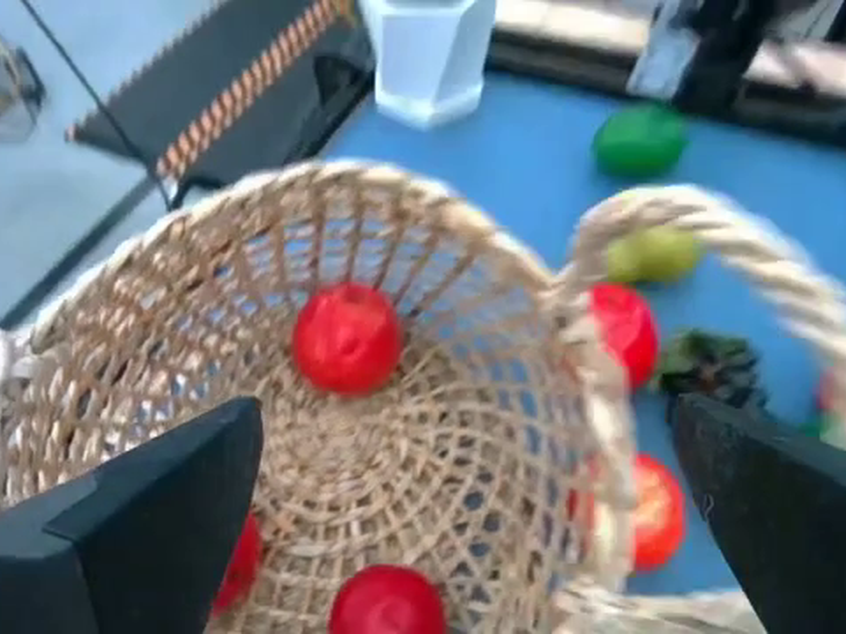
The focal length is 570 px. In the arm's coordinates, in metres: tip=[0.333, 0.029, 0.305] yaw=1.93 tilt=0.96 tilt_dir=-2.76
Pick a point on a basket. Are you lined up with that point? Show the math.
Basket: at (420, 474)
Spot straight below the gripper: (450, 629)
Offset right in the picture ≈ -0.019 m
Offset up in the picture ≈ 0.101 m
Picture right, in the arm's axes = (cos(yaw), sin(yaw)) = (cos(1.93), sin(1.93)) = (-0.352, 0.936)
Picture up, in the arm's axes = (-sin(yaw), cos(yaw)) = (-0.936, -0.352)
Move = offset right × picture right + offset up × picture up = -0.019 × (-0.352, 0.936) + 0.101 × (-0.936, -0.352) = (-0.088, -0.053) m
Target = tip + move = (0.333, 0.029) + (-0.088, -0.053) = (0.245, -0.024) m
Distance to move = √((-0.088)² + (-0.053)²) = 0.103 m
Lined up (within 0.02 m)? 0.103 ≥ 0.02, so no
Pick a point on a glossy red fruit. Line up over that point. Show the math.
Glossy red fruit: at (346, 328)
Spot straight below the gripper: (450, 629)
Offset right in the picture ≈ -0.065 m
Offset up in the picture ≈ 0.173 m
Picture right, in the arm's axes = (cos(yaw), sin(yaw)) = (cos(1.93), sin(1.93)) = (-0.352, 0.936)
Picture up, in the arm's axes = (-sin(yaw), cos(yaw)) = (-0.936, -0.352)
Move = offset right × picture right + offset up × picture up = -0.065 × (-0.352, 0.936) + 0.173 × (-0.936, -0.352) = (-0.139, -0.122) m
Target = tip + move = (0.333, 0.029) + (-0.139, -0.122) = (0.194, -0.093) m
Distance to move = √((-0.139)² + (-0.122)²) = 0.185 m
Lined up before moving (within 0.02 m)? 0.185 ≥ 0.02, so no
